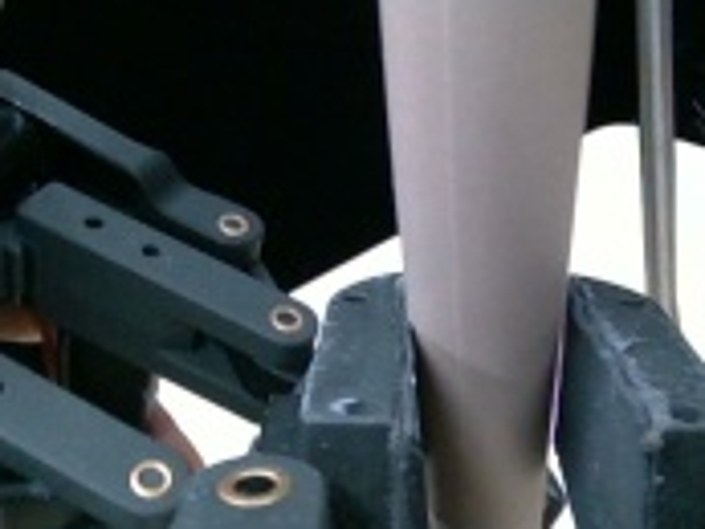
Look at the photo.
Please tell me whether the handle located at (482,54) or pixel (38,258) is farther from the camera.
Answer:
pixel (38,258)
Pick the farther one: pixel (177,238) or pixel (609,160).
Answer:
pixel (609,160)
What's the distance from my viewpoint to pixel (649,152)?
Answer:
6.7 in
From the camera's point of view, which is nearer: pixel (213,38) or pixel (136,482)?
Answer:
pixel (136,482)
Estimate how far the handle located at (482,54) lies from pixel (213,38) in the physical scene.
Answer:
44.3 in
How far is pixel (279,10) from me, looking through this camera?
Answer:
46.4 in
how far apart pixel (609,160) and pixel (136,482)
Answer:
22.6 in
